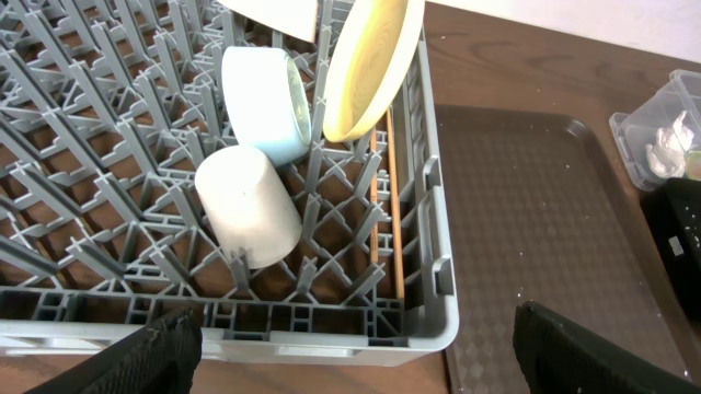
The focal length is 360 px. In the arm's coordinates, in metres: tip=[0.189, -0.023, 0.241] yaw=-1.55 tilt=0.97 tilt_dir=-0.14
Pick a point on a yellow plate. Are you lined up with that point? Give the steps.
Yellow plate: at (376, 47)
Spot straight below the gripper: (287, 368)
Gap right in the image ≈ 0.055 m
Gap up in the image ≈ 0.292 m
Image right, in the arm's axes = (cos(yaw), sin(yaw)) = (cos(-1.55), sin(-1.55)) = (0.021, -1.000)
Image up, in the arm's axes = (-sin(yaw), cos(yaw)) = (1.000, 0.021)
Move = gap right × image right + gap up × image up = 0.055 × (0.021, -1.000) + 0.292 × (1.000, 0.021) = (0.293, -0.049) m
Goal = tip + move = (0.189, -0.023) + (0.293, -0.049) = (0.482, -0.072) m
Distance to move = √(0.293² + (-0.049)²) = 0.297 m
Lined up (within 0.02 m)? 0.297 ≥ 0.02, so no
